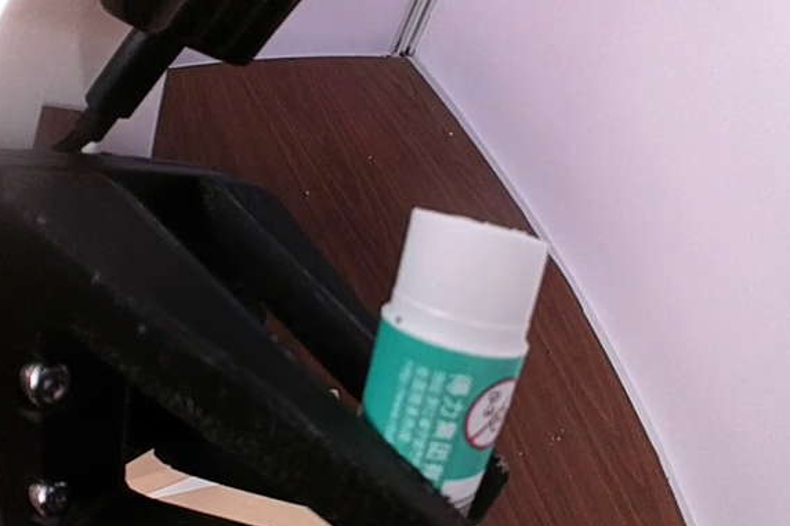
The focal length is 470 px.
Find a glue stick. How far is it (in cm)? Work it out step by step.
Position in the image: (452, 390)
Edges: (378, 336), (515, 379)
Span in the image = sqrt((515 - 378)^2 + (379 - 336)^2) = 144 px
Physical span ≈ 1.8 cm
Depth = focal length * physical span / span in the image = 470 * 1.8 / 144 = 5.9 cm
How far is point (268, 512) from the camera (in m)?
0.351
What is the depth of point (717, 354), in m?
0.434
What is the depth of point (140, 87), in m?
0.071
